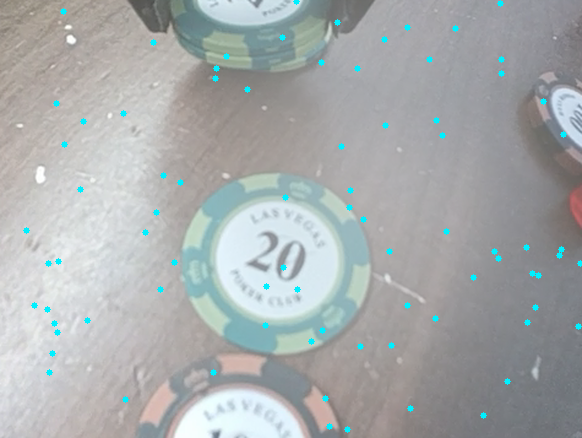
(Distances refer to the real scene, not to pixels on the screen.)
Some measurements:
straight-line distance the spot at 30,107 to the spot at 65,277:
54mm.
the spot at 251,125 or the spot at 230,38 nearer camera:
The spot at 230,38.
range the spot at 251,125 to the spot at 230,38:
27mm.
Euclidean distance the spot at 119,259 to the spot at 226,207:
26mm.
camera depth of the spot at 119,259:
85mm.
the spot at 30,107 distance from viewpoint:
98mm.
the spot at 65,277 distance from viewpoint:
81mm.
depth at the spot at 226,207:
89mm.
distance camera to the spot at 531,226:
100mm.
